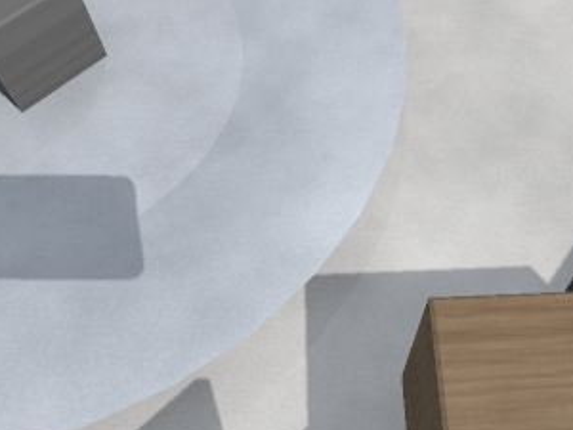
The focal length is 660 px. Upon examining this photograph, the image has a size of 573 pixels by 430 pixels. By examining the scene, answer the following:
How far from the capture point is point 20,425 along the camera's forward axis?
15.5 centimetres

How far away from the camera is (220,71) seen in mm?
214

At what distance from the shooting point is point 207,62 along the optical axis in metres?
0.216

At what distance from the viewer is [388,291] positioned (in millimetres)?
179

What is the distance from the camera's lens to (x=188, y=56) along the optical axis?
0.713ft

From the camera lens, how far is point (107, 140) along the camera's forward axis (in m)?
0.203

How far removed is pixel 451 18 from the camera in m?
0.225
